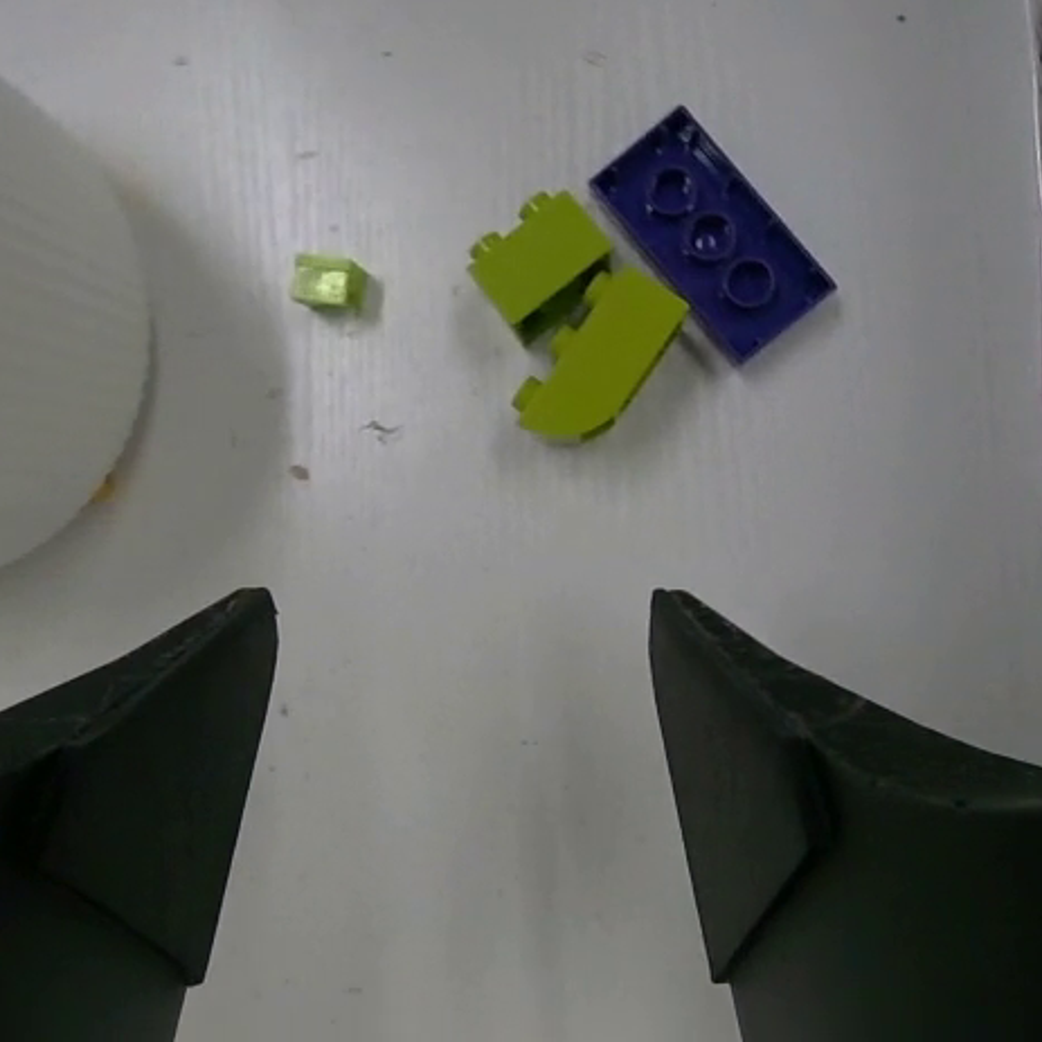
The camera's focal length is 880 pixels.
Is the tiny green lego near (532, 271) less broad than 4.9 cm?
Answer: yes
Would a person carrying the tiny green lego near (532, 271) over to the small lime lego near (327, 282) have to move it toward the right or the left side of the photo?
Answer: left
